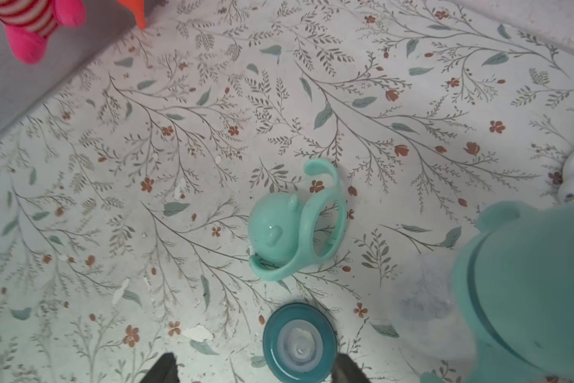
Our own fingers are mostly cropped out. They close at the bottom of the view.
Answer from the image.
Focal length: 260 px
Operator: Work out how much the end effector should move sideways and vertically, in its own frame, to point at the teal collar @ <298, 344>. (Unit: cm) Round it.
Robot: 4 cm right and 10 cm down
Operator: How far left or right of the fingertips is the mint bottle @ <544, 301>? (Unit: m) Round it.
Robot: 0.11 m right
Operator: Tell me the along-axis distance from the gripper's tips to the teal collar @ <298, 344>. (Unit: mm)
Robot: 90 mm
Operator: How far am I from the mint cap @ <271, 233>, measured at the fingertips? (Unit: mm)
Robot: 149 mm
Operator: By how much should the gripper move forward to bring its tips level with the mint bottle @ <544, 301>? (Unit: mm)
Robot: 15 mm
